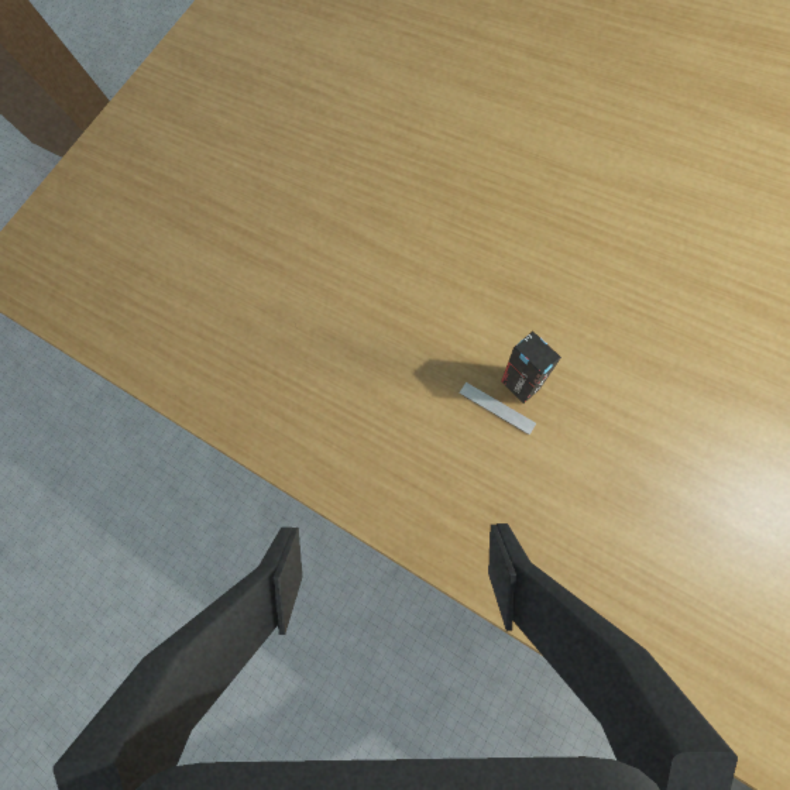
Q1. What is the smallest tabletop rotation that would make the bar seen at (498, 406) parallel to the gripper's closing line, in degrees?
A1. 35°

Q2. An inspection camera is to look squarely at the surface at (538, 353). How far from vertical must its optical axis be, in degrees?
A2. 0°

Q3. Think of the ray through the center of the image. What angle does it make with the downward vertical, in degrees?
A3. 17°

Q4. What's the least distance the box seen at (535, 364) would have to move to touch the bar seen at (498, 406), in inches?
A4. 0.4 inches

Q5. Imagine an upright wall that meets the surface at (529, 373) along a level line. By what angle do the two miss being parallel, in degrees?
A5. 1°

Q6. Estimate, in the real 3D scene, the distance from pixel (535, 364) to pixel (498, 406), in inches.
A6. 3.5 inches

